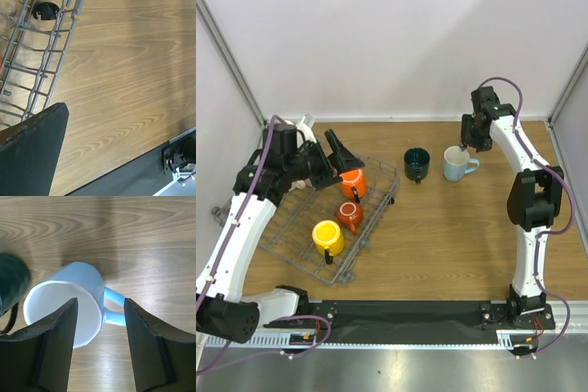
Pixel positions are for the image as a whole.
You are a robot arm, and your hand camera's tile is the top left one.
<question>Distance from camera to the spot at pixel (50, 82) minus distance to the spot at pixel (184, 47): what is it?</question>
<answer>roughly -0.195 m</answer>
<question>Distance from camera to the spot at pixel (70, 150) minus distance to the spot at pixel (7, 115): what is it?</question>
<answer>roughly 0.074 m</answer>
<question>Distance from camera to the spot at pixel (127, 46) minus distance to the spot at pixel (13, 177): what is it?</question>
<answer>roughly 0.416 m</answer>
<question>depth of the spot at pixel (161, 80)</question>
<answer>roughly 0.596 m</answer>
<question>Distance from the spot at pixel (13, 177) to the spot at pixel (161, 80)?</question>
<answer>roughly 0.533 m</answer>
